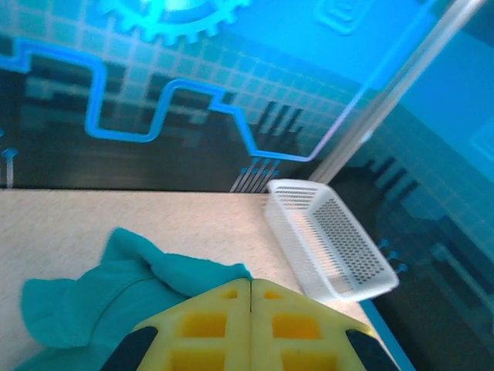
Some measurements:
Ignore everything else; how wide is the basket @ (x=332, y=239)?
35.1 cm

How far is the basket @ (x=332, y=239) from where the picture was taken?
88.4 cm

